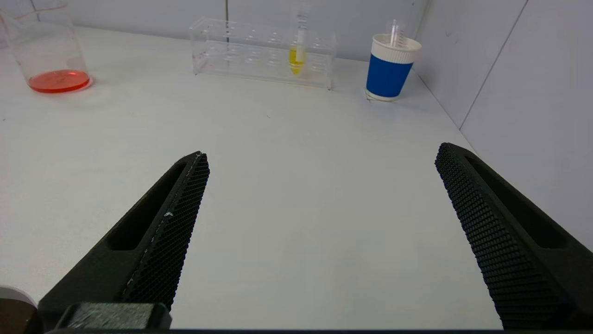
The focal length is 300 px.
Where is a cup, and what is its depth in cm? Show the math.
Location: (392, 58)
Opposite edges: (385, 100), (396, 46)
Size in pixels = √((396 − 385)² + (100 − 46)²) = 55 px
Actual size ≈ 8.8 cm
Distance = focal length × actual size / size in pixels = 300 × 8.8 / 55 = 48.0 cm
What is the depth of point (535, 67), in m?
0.329
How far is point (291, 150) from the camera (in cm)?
36.9
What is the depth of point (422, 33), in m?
0.633
